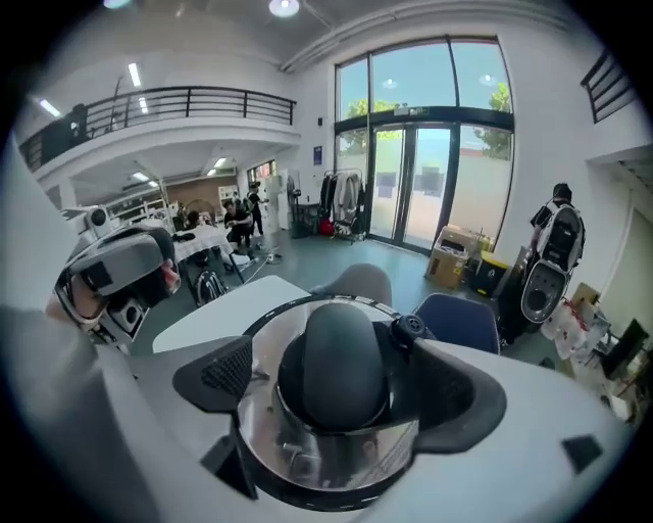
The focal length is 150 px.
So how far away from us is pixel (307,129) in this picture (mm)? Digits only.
3988
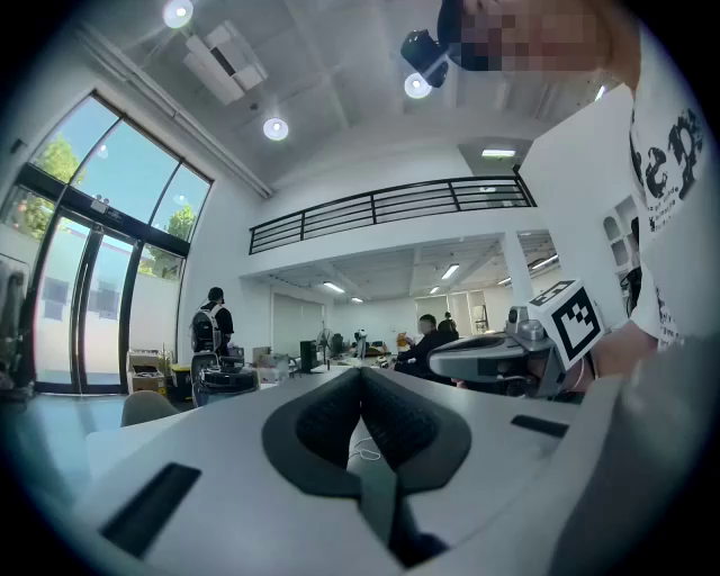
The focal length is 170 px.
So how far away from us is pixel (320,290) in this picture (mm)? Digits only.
7795
